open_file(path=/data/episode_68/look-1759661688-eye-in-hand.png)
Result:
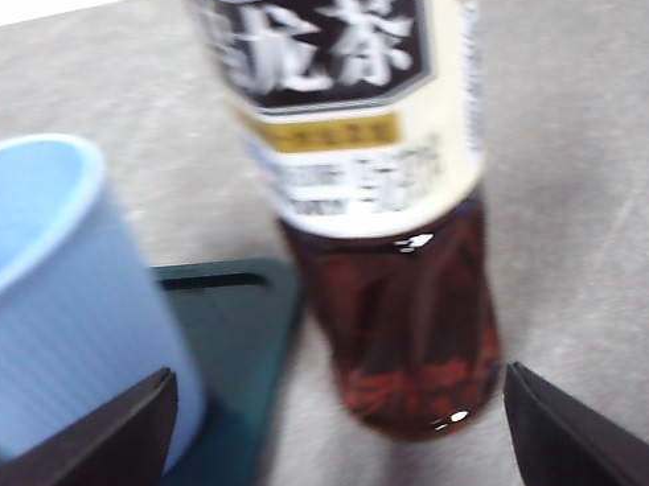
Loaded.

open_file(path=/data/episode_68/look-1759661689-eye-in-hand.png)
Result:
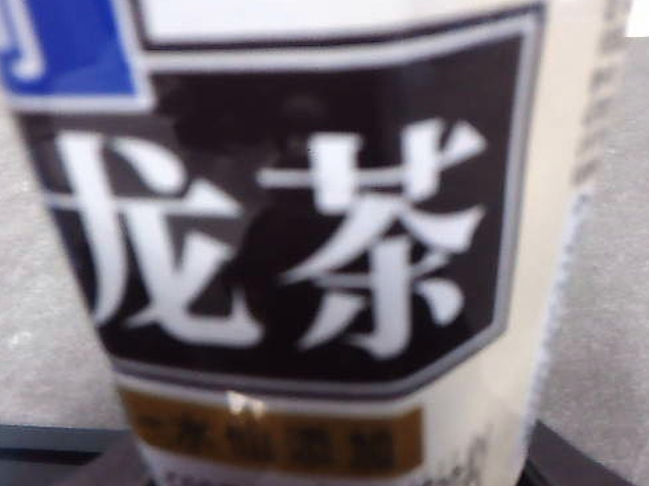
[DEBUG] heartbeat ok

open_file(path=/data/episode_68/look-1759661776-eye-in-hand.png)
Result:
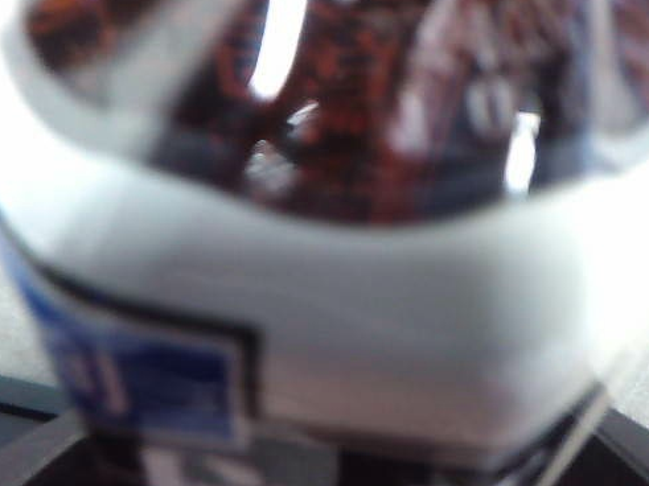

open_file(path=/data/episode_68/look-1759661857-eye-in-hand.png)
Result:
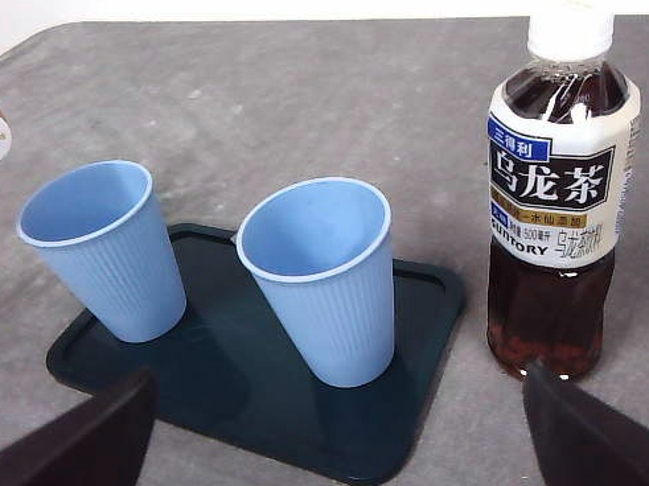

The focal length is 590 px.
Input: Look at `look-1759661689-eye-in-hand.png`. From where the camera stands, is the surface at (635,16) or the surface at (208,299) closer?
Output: the surface at (208,299)
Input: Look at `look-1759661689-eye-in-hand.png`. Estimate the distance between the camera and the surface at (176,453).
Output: roughly 6.1 centimetres
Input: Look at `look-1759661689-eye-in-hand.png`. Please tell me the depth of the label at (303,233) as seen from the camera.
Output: roughly 4.9 centimetres
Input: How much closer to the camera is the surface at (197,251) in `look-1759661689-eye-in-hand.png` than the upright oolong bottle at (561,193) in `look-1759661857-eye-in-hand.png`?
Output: 18.7 centimetres
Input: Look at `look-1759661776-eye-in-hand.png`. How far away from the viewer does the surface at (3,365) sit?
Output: roughly 21.7 centimetres
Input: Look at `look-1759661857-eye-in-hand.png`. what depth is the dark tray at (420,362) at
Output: roughly 35.6 centimetres
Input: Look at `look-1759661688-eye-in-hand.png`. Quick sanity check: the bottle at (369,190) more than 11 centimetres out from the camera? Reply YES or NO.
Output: YES
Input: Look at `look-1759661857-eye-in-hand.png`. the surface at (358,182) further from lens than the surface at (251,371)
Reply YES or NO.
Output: NO
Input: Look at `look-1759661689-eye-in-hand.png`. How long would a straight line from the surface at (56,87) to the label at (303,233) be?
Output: roughly 2.2 centimetres
